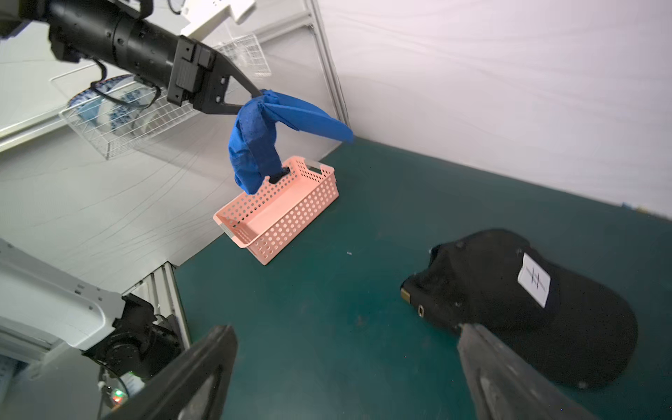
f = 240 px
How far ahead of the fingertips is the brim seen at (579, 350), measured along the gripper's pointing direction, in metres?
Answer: roughly 0.129 m
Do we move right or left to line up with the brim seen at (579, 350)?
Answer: right
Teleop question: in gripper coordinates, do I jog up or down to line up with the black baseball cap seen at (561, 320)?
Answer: down
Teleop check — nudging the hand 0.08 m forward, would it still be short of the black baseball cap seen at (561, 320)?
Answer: yes
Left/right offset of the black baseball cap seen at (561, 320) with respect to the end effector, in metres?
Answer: 0.289 m right
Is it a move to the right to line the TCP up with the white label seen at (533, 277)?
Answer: yes
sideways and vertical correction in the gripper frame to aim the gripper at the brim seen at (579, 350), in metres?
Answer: 0.295 m right, 0.200 m down
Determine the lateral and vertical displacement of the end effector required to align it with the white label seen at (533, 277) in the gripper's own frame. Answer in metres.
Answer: 0.259 m right, 0.144 m down
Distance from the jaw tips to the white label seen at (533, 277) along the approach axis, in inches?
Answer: roughly 7.5 in
